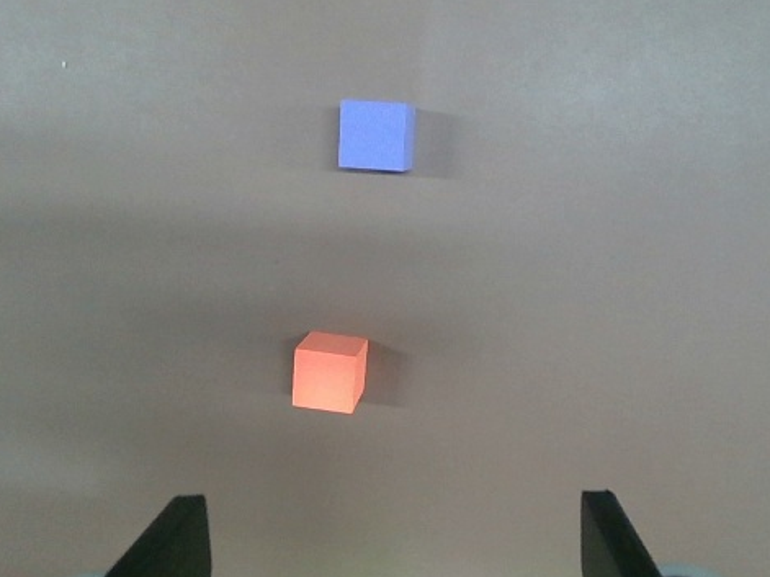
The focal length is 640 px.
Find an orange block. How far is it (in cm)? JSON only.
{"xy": [329, 360], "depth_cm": 61.9}
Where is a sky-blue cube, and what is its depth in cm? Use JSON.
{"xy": [376, 131], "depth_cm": 57.1}
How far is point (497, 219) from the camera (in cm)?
63.5
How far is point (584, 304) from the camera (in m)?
0.643
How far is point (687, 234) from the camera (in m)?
0.618
